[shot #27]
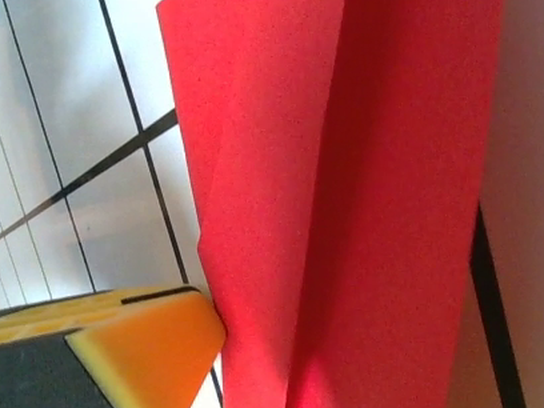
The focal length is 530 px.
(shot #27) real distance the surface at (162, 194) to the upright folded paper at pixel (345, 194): 3.5 inches.
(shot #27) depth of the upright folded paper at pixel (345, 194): 3.0 inches.
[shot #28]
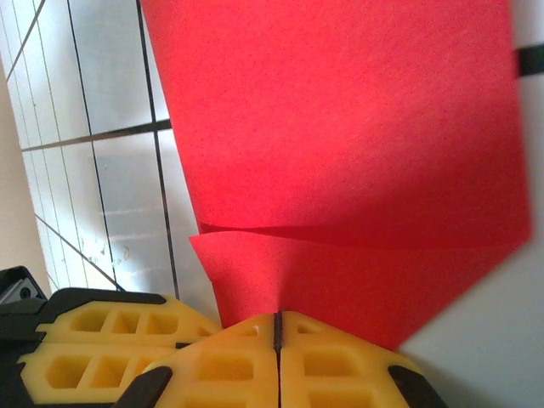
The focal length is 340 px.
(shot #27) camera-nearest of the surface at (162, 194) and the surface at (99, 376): The surface at (99, 376).
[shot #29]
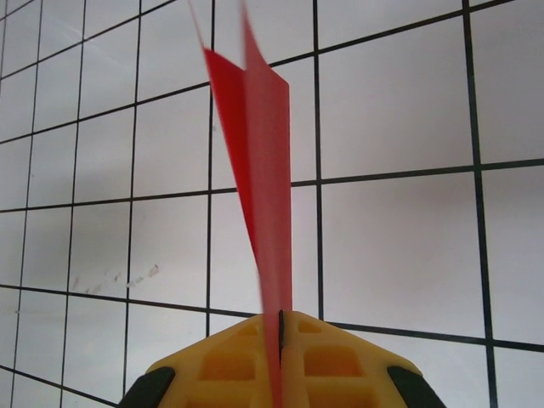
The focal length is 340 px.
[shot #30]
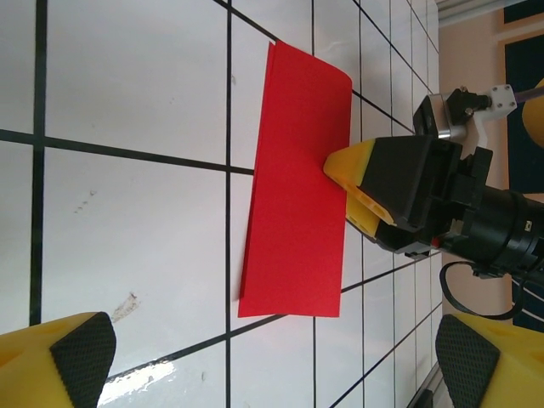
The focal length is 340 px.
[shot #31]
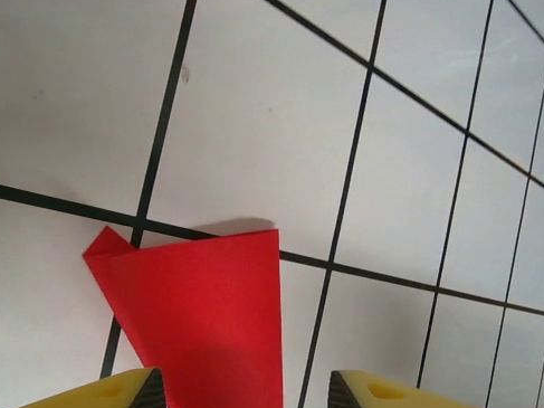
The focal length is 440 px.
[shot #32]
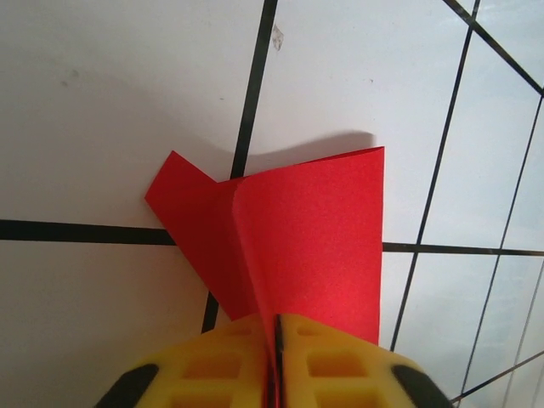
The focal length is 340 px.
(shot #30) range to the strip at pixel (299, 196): 9.9 inches.
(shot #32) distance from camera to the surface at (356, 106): 4.4 inches.
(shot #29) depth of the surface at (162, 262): 12.2 inches.
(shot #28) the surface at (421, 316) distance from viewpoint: 2.5 inches.
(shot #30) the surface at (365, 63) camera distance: 14.8 inches.
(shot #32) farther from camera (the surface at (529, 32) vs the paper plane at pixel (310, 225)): The surface at (529, 32).
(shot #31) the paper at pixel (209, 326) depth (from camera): 6.5 inches.
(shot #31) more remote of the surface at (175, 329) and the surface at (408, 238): The surface at (408, 238).
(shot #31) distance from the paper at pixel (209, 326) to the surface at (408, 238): 5.4 inches.
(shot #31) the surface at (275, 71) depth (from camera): 7.4 inches.
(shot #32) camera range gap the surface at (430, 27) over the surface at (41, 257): 2.3 inches.
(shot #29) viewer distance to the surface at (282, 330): 3.1 inches.
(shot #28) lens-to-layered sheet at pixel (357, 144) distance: 2.6 inches.
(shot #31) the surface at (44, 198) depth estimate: 5.1 inches.
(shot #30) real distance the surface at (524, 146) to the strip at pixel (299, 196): 24.8 inches.
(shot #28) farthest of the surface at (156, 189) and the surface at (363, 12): The surface at (156, 189).
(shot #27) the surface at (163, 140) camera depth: 5.7 inches.
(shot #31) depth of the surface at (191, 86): 6.4 inches.
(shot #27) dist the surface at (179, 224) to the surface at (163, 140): 0.9 inches.
